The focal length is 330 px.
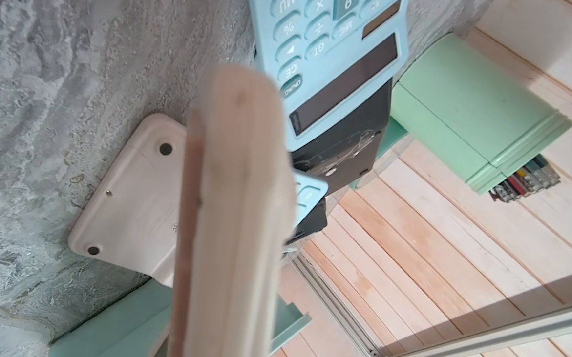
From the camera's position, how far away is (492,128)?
0.41m

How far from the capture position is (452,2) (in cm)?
39.5

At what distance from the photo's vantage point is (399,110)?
0.47 metres

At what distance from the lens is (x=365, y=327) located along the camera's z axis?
0.97 m

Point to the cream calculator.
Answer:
[228, 225]

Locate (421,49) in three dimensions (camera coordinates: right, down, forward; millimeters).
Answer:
(144, -133, 433)

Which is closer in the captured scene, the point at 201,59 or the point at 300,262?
the point at 201,59

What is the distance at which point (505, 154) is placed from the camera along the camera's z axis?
40.4 centimetres

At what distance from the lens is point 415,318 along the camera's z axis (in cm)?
83.1

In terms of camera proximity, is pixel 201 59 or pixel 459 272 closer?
pixel 201 59

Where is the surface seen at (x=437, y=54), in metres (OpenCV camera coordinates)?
(0.163, -0.127, 0.439)

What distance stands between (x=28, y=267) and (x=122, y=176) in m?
0.10

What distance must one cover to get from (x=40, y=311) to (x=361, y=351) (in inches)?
35.47

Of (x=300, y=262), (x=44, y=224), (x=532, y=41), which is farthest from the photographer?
(x=300, y=262)

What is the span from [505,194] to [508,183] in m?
0.01

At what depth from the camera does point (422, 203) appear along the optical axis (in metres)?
0.70

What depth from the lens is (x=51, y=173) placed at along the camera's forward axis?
0.16 meters
